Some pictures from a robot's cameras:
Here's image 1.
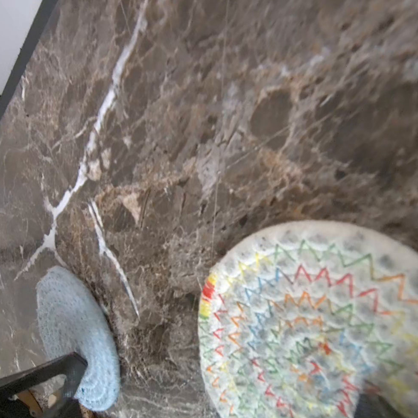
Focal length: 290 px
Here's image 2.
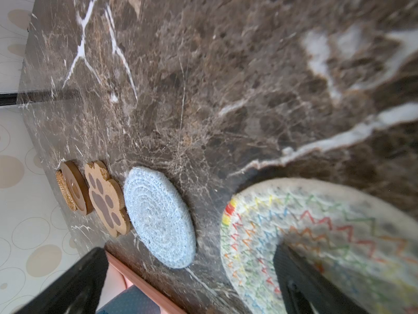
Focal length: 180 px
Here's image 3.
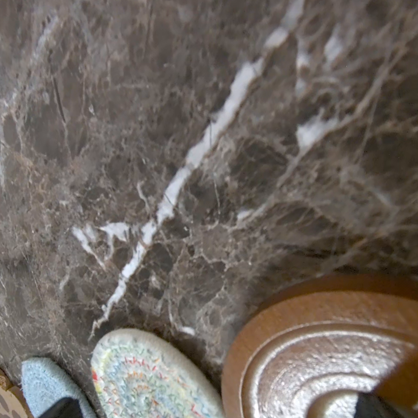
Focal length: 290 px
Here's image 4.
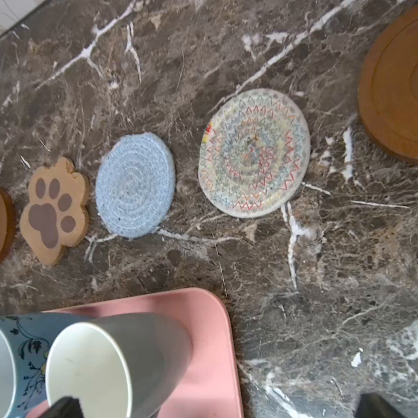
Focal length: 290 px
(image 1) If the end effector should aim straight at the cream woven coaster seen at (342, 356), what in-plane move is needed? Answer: right: 41 millimeters, then up: 15 millimeters
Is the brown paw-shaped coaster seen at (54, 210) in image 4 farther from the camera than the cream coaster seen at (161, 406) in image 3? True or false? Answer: true
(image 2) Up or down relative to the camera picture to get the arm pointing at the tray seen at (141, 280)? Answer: down
